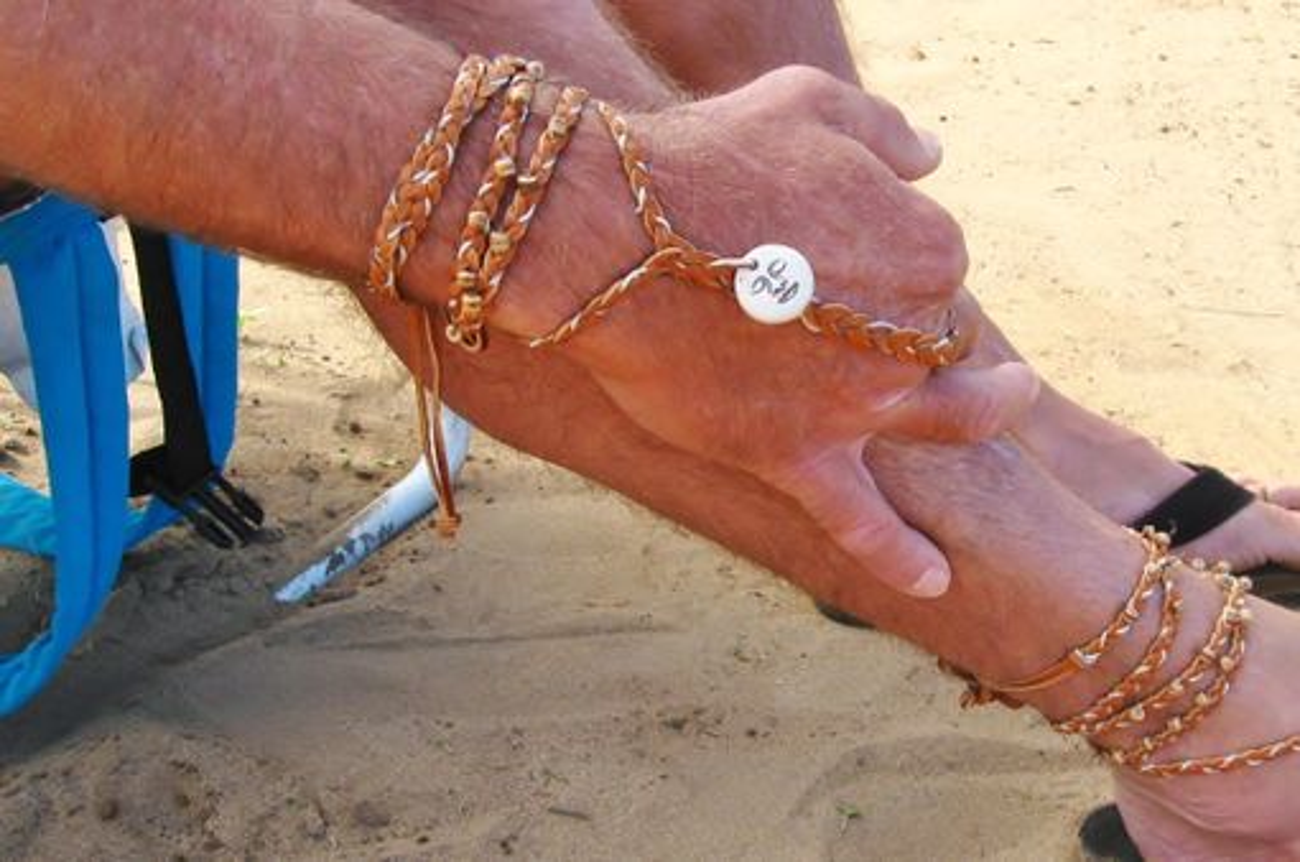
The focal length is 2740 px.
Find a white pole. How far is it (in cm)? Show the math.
Position in the image: (381, 518)
Endpoints: (286, 603), (470, 429)
Span in pixels = sqrt((470 - 286)^2 + (603 - 429)^2) = 253 px
Real span ≈ 10.0 cm
Distance = focal length * real span / span in pixels = 2740 * 10.0 / 253 = 108.3 cm
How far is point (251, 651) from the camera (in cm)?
102.3
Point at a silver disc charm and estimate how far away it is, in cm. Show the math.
Position in the image: (776, 284)
Endpoints: (760, 322), (788, 248)
Span in pixels = sqrt((788 - 760)^2 + (322 - 248)^2) = 79 px
Real span ≈ 2.1 cm
Distance = focal length * real span / span in pixels = 2740 * 2.1 / 79 = 72.8 cm
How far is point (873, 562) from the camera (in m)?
0.79
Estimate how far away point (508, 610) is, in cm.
105.7
